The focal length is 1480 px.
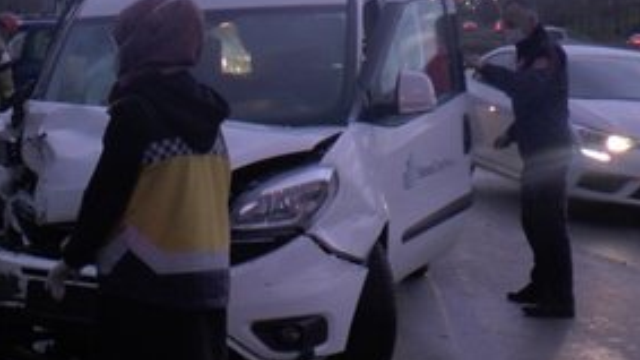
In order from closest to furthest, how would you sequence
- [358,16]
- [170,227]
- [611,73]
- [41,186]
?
[170,227], [41,186], [358,16], [611,73]

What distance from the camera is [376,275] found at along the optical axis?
7.33 m

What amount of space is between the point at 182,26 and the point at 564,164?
470 cm

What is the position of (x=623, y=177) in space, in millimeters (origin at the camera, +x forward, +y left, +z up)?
(13353, -2623, 26)

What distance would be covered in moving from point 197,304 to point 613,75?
10492 millimetres

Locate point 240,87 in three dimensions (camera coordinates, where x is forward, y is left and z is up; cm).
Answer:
(788, 42, 49)

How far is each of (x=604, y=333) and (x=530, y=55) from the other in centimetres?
177

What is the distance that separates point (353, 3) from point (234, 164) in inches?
75.8

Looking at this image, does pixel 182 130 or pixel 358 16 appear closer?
pixel 182 130

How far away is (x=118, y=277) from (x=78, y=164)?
180cm

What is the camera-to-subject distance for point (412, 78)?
7681 mm

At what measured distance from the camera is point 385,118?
7928 millimetres

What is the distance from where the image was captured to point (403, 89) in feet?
25.0

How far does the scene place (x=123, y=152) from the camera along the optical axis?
4975 millimetres

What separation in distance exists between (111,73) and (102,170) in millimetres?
3309

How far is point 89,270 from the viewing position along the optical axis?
6.55 meters

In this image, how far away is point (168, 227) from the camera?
5.00 metres

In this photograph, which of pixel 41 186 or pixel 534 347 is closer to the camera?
pixel 41 186

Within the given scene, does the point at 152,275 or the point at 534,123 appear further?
the point at 534,123

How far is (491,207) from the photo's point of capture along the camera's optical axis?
1496 cm

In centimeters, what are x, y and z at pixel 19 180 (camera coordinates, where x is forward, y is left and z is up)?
(729, 150, 0)

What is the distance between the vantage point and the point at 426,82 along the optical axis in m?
7.71

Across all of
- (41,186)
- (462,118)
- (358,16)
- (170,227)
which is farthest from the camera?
(462,118)
